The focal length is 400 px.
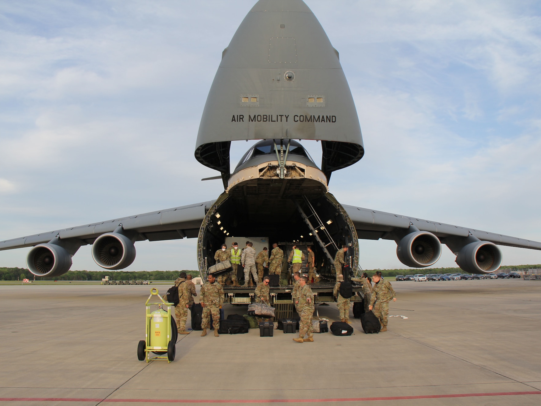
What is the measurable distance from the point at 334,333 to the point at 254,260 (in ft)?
10.1

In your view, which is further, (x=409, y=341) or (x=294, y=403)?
(x=409, y=341)

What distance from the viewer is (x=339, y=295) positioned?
7989 mm

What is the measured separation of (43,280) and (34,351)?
71659 mm

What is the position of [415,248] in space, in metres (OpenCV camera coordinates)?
(4.94, 1.54, 13.45)

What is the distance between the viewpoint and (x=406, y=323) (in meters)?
8.26

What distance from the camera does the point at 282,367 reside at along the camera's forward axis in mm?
4726

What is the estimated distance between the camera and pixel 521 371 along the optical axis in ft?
14.3

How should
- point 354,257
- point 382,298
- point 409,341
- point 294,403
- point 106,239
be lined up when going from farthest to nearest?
point 106,239 > point 354,257 > point 382,298 > point 409,341 > point 294,403

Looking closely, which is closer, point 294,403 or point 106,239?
point 294,403

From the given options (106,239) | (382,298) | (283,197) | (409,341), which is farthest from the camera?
(106,239)

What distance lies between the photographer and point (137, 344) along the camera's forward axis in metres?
6.28

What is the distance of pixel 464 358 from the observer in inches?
196

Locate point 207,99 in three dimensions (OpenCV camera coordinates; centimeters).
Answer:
(-139, -229, 880)

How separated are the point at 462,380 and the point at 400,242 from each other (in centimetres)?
938

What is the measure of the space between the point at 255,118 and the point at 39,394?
594 centimetres

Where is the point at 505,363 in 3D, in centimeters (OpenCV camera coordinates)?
(281, 192, 471)

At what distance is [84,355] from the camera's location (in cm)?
540

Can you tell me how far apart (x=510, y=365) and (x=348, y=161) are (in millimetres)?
6080

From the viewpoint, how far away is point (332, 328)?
23.3ft

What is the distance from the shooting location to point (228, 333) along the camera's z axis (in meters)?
7.43

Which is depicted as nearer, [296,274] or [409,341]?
[409,341]

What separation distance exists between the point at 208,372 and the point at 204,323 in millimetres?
2690
